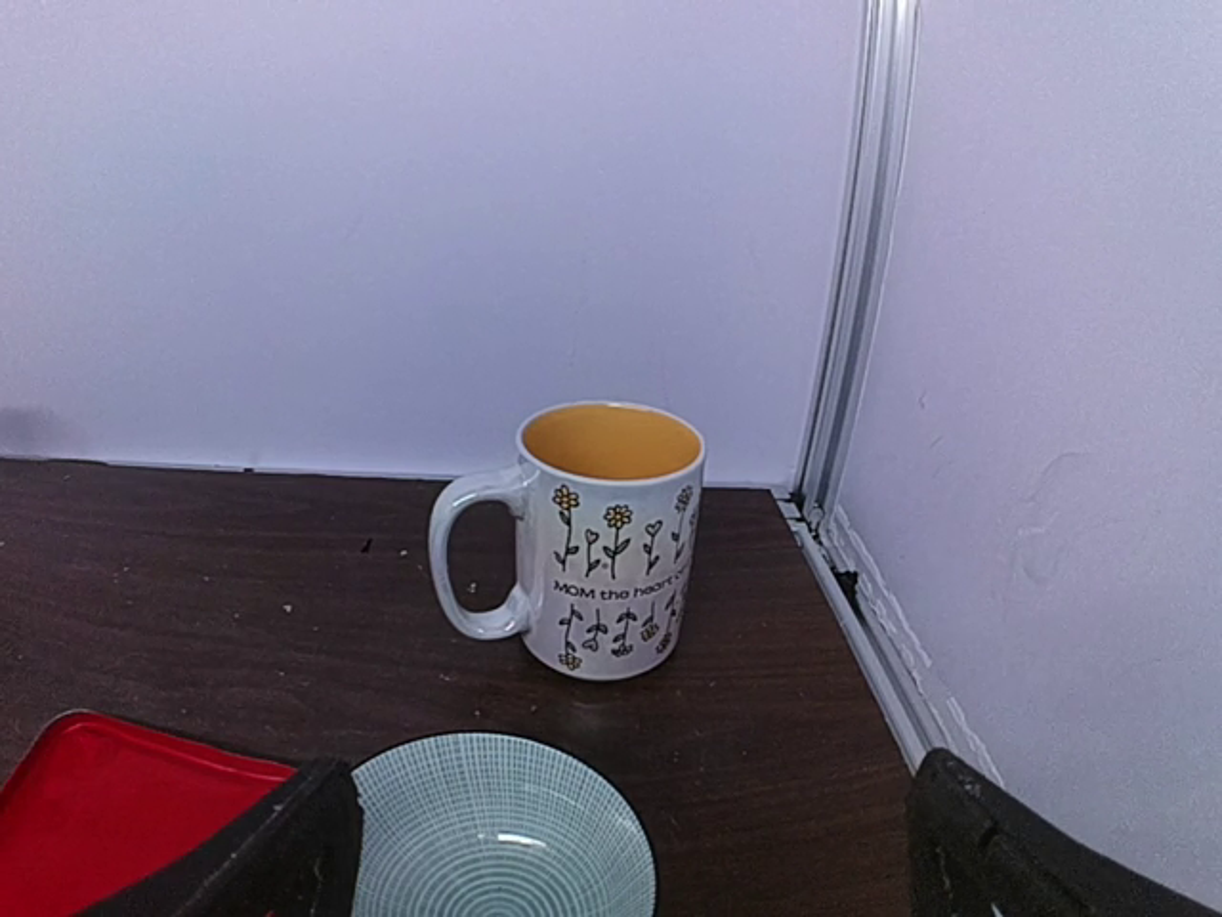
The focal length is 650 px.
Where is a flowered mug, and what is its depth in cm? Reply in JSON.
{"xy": [608, 535], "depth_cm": 27.8}
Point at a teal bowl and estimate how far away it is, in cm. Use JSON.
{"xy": [501, 841], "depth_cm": 20.4}
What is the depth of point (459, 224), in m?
0.439
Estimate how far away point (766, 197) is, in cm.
44.6
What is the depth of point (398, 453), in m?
0.513
